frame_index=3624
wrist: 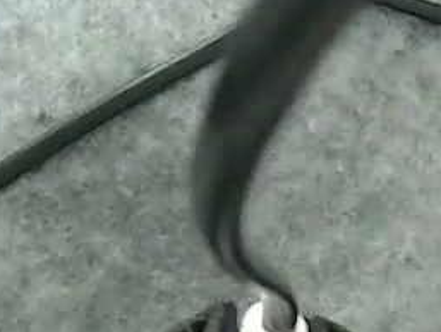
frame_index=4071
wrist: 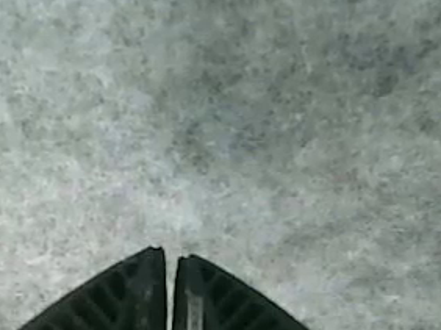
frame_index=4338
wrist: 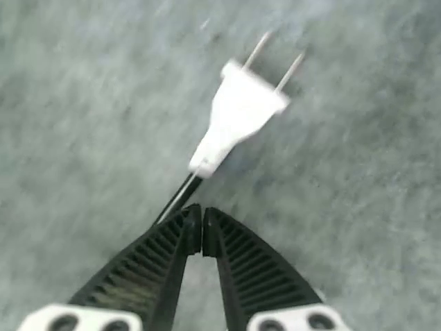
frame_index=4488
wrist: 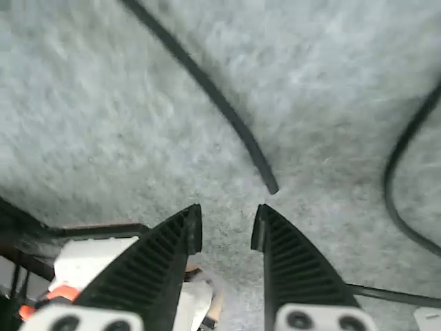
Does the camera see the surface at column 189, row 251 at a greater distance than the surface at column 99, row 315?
yes
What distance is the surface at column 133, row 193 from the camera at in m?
roughly 0.163m
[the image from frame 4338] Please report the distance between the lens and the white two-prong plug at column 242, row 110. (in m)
roughly 0.102m
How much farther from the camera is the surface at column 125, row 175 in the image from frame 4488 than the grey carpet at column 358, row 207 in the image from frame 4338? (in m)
0.037m
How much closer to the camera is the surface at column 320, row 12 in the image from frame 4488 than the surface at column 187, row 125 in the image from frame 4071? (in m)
0.033m
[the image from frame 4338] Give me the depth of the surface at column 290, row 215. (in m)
roughly 0.121m
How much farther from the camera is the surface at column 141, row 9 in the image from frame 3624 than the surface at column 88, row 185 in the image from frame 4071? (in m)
0.063m
